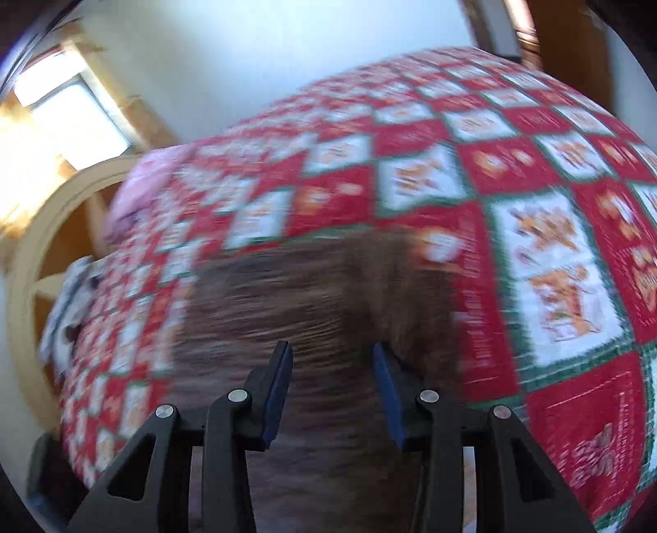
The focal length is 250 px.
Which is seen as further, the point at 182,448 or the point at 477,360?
the point at 477,360

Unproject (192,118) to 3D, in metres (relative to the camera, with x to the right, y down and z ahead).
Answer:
(-1.105, -1.312, 1.478)

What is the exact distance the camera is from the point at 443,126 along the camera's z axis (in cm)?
24.1

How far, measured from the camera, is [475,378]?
4.28 inches

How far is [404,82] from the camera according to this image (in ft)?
1.27

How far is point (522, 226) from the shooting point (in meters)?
0.14

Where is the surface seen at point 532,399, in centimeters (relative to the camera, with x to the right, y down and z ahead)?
(10.2, 5.9, 8.6)

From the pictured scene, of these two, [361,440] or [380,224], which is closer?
[361,440]

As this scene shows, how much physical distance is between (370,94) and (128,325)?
24.61 inches

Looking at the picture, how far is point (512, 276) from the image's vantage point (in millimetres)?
127

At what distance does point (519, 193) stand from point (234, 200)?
36.0 cm

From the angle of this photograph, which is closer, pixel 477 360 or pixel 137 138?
pixel 477 360

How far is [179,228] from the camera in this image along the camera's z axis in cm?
42.2

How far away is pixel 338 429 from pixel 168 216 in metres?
0.63

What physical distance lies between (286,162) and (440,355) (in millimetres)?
327

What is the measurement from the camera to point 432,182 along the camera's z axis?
0.655ft

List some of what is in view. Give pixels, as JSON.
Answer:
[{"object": "bright window", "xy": [70, 119]}, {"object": "curved headboard", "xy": [49, 246]}, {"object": "bedspread", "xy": [554, 287]}, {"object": "garment", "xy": [320, 295]}]

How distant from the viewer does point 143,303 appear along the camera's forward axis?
12.83 inches
